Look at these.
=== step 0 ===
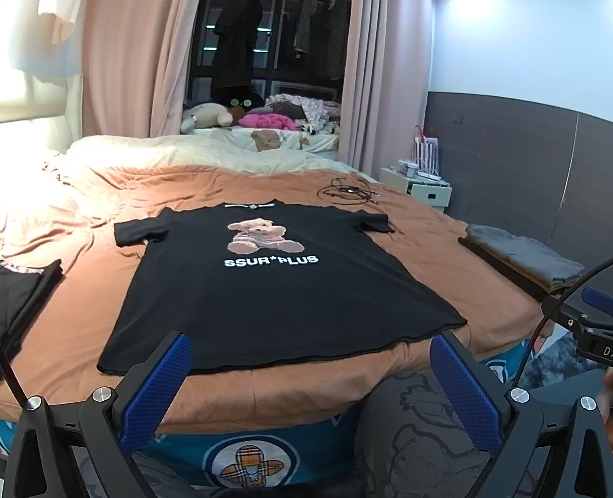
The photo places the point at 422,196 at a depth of 1.80 meters.
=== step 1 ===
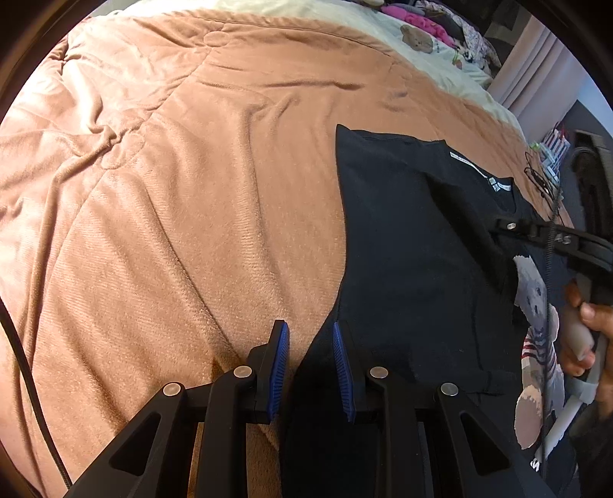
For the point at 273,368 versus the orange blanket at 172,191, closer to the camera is the point at 273,368.
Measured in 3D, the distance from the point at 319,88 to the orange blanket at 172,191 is 0.25 meters.
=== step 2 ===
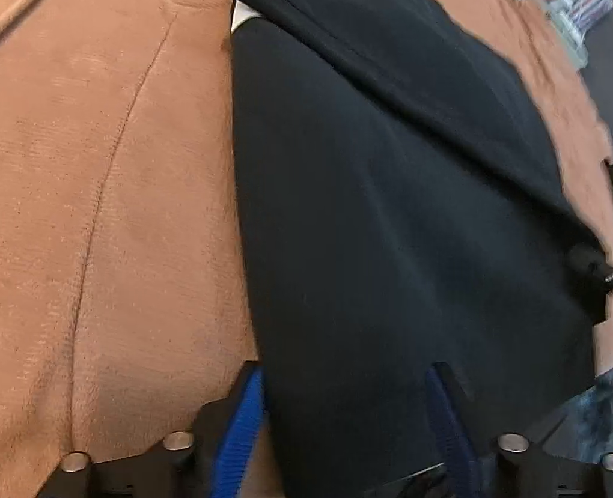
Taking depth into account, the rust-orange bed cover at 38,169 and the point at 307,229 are 0.10 meters apart.
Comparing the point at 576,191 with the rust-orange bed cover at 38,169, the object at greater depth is the point at 576,191.
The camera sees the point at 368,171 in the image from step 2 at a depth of 0.15 meters.
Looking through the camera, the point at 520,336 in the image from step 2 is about 0.19 meters away.
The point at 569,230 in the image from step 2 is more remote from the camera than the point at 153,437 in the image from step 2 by 0.12 meters.
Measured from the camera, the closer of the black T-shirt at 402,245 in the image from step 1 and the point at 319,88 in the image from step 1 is the black T-shirt at 402,245 in the image from step 1.
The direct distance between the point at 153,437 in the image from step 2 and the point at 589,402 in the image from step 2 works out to 1.52 meters.
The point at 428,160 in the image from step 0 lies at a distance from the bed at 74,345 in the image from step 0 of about 2.17 meters.
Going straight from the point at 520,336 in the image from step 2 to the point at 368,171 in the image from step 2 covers 0.14 meters.
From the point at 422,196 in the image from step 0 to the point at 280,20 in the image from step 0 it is 2.06 meters.
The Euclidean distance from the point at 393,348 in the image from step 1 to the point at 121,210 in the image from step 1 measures 0.20 meters.
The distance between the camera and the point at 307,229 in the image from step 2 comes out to 0.13 meters.
